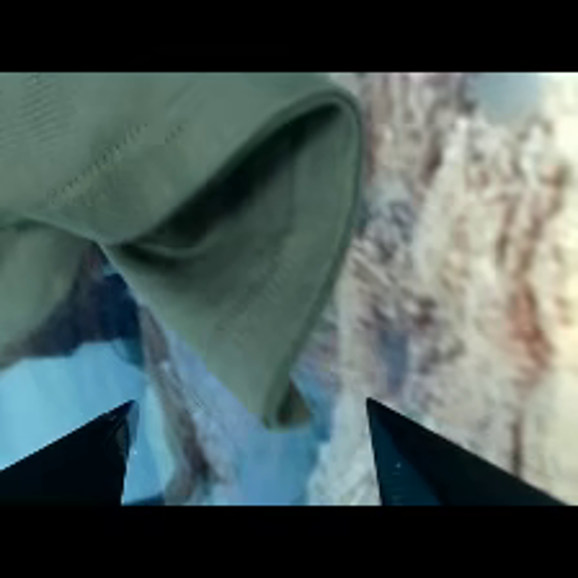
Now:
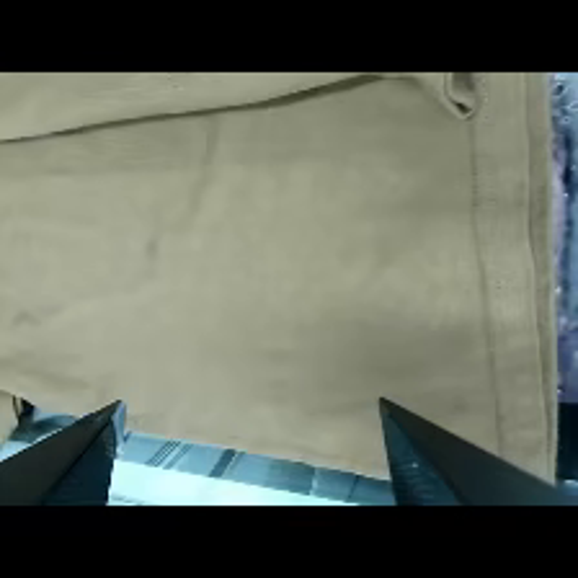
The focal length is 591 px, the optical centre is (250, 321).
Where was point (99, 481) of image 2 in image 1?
on the gripper
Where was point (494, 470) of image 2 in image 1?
on the gripper
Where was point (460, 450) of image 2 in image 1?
on the gripper
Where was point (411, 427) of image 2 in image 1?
on the gripper
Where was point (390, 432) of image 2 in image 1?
on the gripper
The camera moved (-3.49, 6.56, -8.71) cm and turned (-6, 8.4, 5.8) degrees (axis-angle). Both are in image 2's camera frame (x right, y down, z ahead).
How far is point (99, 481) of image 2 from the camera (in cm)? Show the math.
In image 1: it moves with the camera, so can't triangulate
Depth ≈ 17.3 cm
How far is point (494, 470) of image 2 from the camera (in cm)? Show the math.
In image 1: it moves with the camera, so can't triangulate
Depth ≈ 14.0 cm
